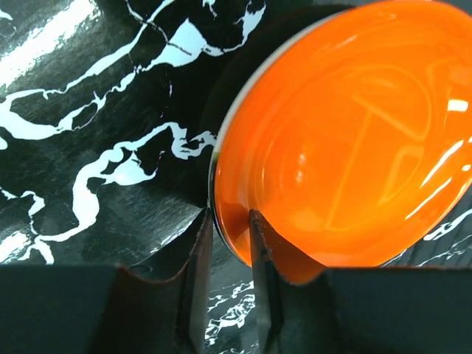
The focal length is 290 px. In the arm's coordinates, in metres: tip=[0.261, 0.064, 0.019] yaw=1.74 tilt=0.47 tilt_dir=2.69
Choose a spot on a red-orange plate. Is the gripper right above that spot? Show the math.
Red-orange plate: at (344, 139)
Spot straight below the gripper: (233, 217)
Gap right in the image ≈ 0.057 m
Gap up in the image ≈ 0.038 m
Image right, in the arm's axes = (cos(yaw), sin(yaw)) = (cos(1.74), sin(1.74)) = (-0.168, 0.986)
Image up, in the arm's axes = (-sin(yaw), cos(yaw)) = (-0.986, -0.168)
Move = gap right · image right + gap up · image up = 0.057 · (-0.168, 0.986) + 0.038 · (-0.986, -0.168) = (-0.047, 0.050) m
Target = tip + move = (0.261, 0.064) + (-0.047, 0.050) = (0.214, 0.114) m
Distance to move = √((-0.047)² + 0.050²) = 0.069 m
Lined up (within 0.02 m)? 0.069 ≥ 0.02, so no
